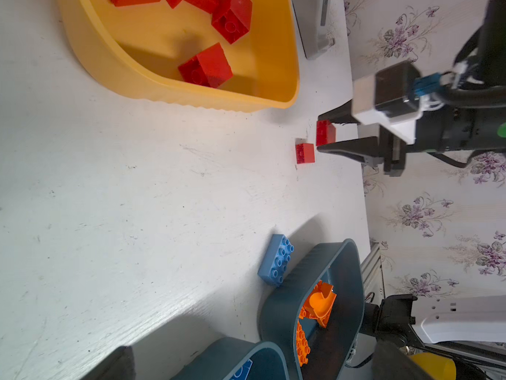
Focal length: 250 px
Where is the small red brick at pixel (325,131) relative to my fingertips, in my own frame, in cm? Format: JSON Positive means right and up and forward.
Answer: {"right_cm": 9.1, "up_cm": 3.7, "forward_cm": 26.7}
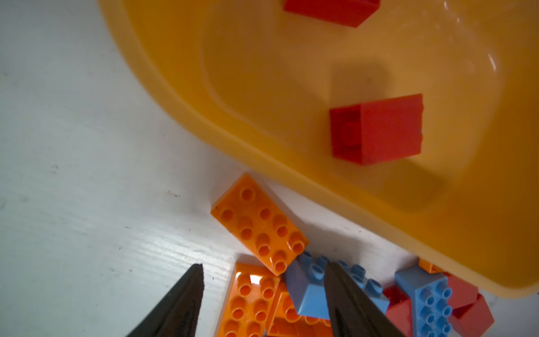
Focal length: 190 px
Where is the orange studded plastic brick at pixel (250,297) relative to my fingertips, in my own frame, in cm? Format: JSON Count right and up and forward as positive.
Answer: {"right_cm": -1.0, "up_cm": -4.6, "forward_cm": 1.7}
